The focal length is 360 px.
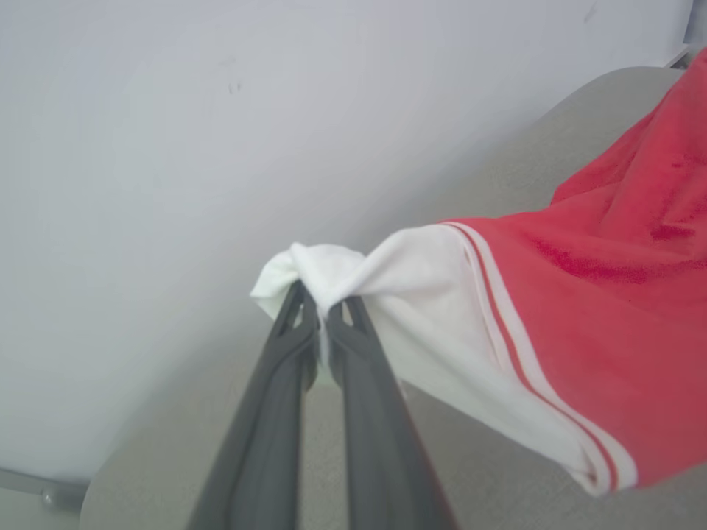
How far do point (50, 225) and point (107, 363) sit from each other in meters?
0.269

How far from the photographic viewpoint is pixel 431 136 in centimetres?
64.2

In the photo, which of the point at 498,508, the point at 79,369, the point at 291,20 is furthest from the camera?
the point at 79,369

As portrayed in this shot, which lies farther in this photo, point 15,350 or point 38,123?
point 15,350

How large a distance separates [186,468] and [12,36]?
1.600ft

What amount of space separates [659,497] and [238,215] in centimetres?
56.3

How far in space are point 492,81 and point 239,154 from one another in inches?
18.30

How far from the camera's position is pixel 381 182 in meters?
0.646

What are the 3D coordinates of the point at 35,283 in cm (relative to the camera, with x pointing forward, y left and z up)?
(46.6, 43.6, -2.6)

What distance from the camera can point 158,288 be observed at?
1.833 feet

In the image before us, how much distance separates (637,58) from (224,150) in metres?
0.926

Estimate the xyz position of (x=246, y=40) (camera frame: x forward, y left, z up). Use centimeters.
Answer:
(42.8, 13.3, 27.8)

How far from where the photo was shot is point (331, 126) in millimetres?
544

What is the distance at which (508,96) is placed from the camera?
674 mm

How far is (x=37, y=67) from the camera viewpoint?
34.8 centimetres

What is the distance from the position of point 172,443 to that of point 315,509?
0.201 meters

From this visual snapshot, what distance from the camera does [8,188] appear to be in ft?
1.284

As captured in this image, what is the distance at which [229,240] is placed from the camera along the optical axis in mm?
570

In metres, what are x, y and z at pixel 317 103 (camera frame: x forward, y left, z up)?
(0.514, 0.053, 0.235)

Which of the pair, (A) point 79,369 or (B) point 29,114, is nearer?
(B) point 29,114

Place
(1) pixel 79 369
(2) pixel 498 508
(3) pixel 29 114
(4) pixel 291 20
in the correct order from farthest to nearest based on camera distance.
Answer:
(1) pixel 79 369, (4) pixel 291 20, (3) pixel 29 114, (2) pixel 498 508

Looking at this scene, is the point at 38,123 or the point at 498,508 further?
the point at 38,123

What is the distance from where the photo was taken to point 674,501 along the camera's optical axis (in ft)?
0.890
